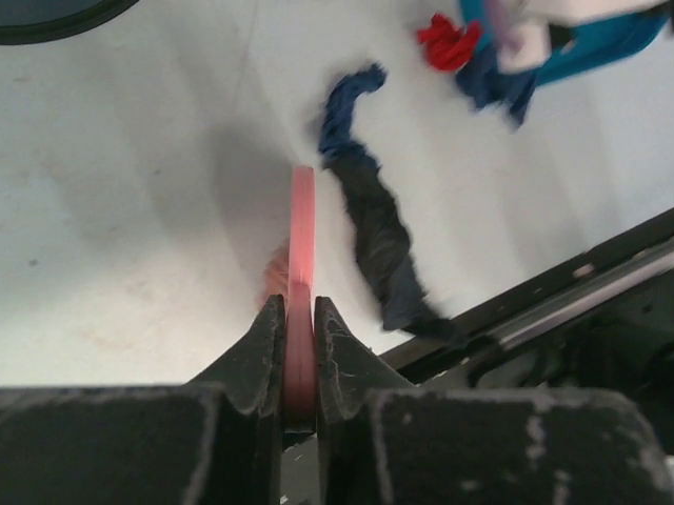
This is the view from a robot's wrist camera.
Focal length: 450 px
Euclidean distance to the blue dustpan from fingertips	0.289 m
sideways move to the red scrap	0.093 m to the right
the red scrap forward separation from the jaw tips along the tool axis	0.213 m
